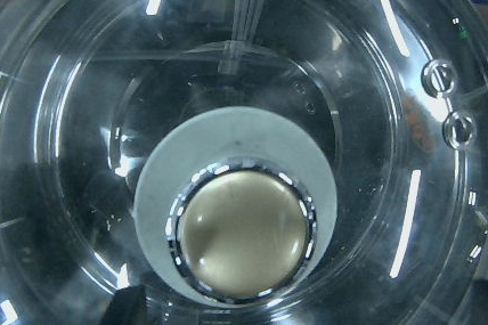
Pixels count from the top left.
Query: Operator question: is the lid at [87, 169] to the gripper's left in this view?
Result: Yep
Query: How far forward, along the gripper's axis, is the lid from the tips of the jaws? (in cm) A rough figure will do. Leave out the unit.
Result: 11
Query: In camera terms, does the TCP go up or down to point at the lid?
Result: up
